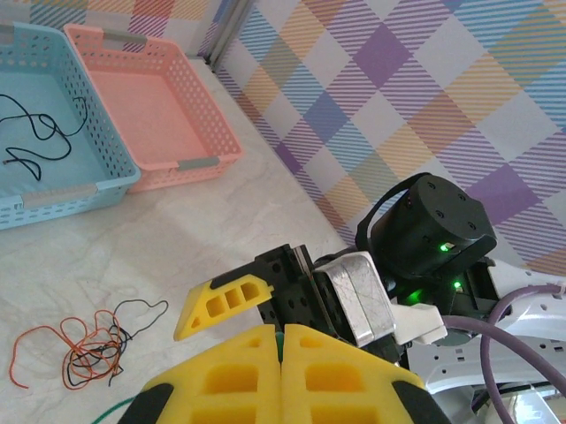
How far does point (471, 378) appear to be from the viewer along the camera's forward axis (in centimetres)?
42.4

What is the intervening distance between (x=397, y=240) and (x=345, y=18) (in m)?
0.62

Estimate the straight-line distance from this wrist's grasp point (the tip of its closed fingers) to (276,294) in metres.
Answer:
0.13

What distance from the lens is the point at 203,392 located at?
0.06 m

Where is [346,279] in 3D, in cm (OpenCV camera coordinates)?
(3.4, 3.3, 17.2)

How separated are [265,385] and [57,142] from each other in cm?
58.0

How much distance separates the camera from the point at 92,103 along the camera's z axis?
0.52 metres

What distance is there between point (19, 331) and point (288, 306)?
336mm

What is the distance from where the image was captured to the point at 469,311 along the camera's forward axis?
28.1cm

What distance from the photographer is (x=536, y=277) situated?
1.045ft

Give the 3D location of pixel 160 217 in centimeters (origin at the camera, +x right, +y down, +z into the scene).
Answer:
(-18.8, 0.7, 55.5)

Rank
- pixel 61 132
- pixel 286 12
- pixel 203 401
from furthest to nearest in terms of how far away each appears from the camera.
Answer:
pixel 286 12 > pixel 61 132 > pixel 203 401

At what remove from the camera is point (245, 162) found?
29.27 inches

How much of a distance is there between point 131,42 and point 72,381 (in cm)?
55.8

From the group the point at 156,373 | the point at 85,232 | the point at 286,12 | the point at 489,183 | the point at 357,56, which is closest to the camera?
the point at 156,373

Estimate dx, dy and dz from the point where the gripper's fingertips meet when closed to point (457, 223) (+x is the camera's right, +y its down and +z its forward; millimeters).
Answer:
(117, -28, 133)

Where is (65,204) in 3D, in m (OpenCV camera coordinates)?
(-0.272, -0.011, 0.440)

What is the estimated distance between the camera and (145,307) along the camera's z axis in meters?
0.47

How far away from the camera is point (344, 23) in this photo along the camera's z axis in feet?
2.31

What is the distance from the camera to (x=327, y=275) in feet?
0.57

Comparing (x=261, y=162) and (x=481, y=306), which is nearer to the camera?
(x=481, y=306)

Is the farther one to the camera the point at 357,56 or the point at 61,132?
the point at 357,56

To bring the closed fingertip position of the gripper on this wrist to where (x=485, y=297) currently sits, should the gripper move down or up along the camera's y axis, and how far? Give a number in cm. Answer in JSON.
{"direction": "down", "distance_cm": 3.7}

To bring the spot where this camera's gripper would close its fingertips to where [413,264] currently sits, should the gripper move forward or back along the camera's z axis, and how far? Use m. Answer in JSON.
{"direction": "forward", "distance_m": 0.151}

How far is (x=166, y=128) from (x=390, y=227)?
1.748 feet

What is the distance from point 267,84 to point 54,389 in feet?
2.43
